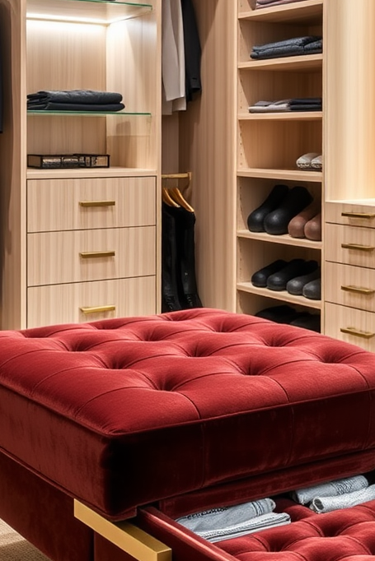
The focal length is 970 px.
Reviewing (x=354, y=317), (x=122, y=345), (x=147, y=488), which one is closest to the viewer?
(x=147, y=488)

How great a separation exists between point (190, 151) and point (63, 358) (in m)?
2.90

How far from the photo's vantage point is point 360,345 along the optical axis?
12.9 feet

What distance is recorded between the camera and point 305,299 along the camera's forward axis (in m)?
4.20

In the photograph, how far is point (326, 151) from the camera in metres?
3.95

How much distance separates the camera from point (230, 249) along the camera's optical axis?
463 centimetres

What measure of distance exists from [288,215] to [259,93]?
63 cm

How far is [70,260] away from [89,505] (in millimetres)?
2424

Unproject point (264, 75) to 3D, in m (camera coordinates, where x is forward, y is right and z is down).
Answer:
(4.56, 0.37, -0.98)

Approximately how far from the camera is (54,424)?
189 centimetres

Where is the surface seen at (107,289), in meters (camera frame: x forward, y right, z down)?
(4.26, -0.35, 0.04)

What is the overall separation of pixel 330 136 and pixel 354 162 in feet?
0.55

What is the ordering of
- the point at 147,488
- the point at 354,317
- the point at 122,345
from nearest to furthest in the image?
the point at 147,488 → the point at 122,345 → the point at 354,317

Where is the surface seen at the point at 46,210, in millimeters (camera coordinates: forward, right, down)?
(4052, -586, -292)

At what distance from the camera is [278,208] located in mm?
4458

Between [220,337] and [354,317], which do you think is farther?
[354,317]

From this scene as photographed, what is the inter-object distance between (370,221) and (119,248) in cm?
113

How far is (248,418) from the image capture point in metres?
1.87

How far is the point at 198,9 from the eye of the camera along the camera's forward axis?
4726 mm

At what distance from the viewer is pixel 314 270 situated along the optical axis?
4.40m

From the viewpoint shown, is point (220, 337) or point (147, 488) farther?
point (220, 337)

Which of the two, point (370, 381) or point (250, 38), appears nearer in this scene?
point (370, 381)

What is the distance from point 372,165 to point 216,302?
3.68 ft
